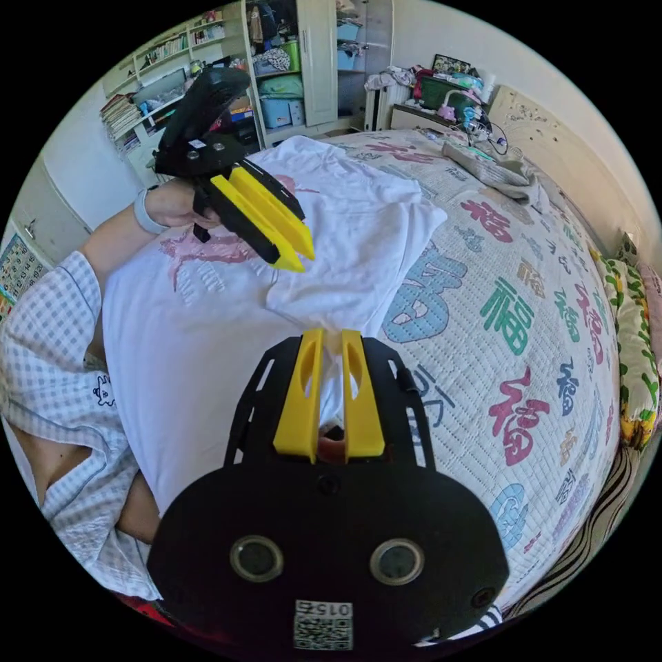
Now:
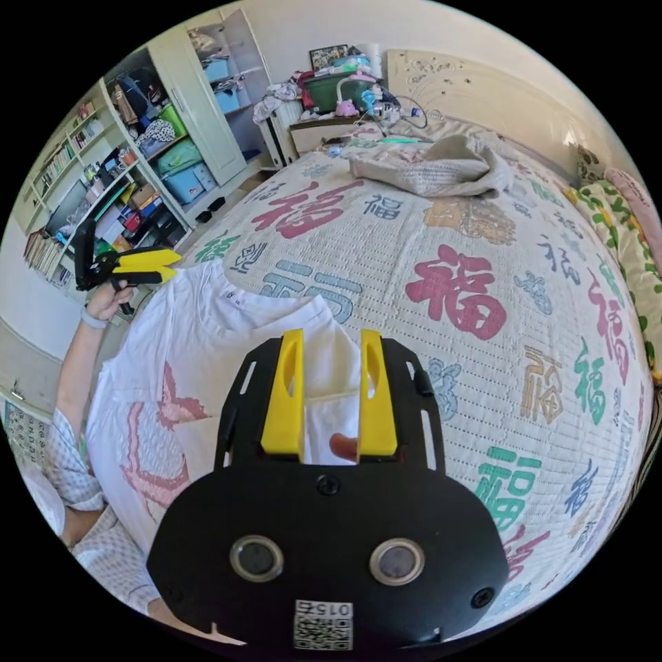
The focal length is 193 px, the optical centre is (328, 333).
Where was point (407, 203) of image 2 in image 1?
[470, 180]
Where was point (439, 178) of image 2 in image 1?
[495, 176]
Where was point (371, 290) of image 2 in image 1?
[442, 195]
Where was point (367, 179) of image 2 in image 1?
[450, 159]
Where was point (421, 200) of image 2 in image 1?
[479, 183]
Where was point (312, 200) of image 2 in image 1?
[410, 153]
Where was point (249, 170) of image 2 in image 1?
[338, 124]
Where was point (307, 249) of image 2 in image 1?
[408, 168]
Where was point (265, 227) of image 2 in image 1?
[378, 150]
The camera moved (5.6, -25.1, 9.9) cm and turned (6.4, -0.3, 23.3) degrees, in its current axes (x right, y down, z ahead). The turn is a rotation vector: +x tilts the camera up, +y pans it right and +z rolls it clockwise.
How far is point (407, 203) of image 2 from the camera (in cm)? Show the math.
Same point in image 1: (470, 180)
Lens distortion: too large to triangulate
Estimated depth ≈ 26.9 cm
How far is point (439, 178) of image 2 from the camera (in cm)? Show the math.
Same point in image 1: (495, 176)
Lens distortion: too large to triangulate
Estimated depth ≈ 24.0 cm
